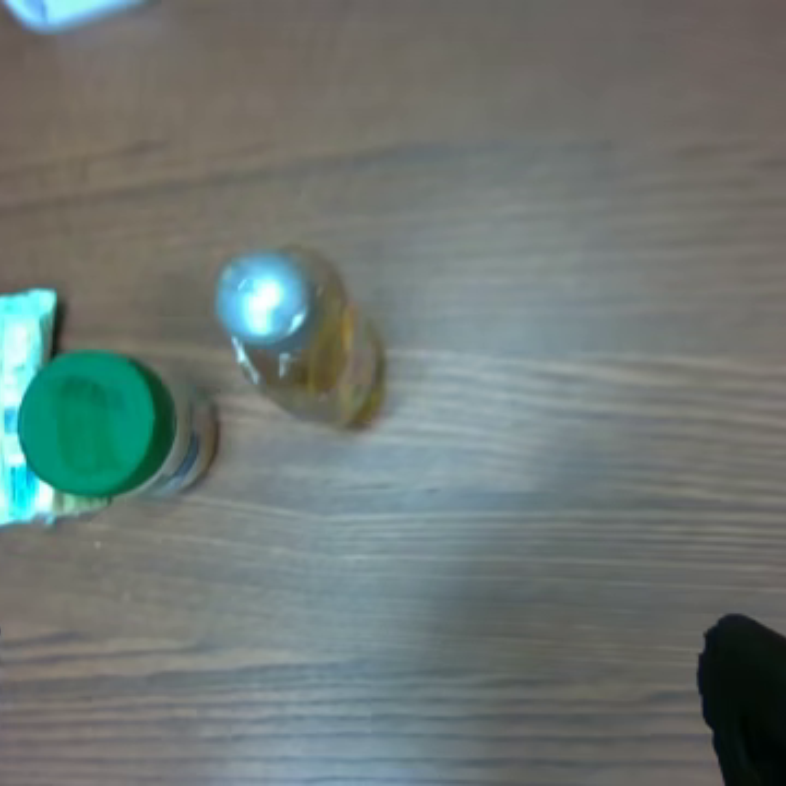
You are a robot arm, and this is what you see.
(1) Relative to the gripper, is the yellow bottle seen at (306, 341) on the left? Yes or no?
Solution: yes
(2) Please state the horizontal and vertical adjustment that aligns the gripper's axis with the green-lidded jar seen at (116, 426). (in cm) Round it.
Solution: left: 11 / down: 7
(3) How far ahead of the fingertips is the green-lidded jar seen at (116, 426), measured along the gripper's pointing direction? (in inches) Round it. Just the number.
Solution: 8
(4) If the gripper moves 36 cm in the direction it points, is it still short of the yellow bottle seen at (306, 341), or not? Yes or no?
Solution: no
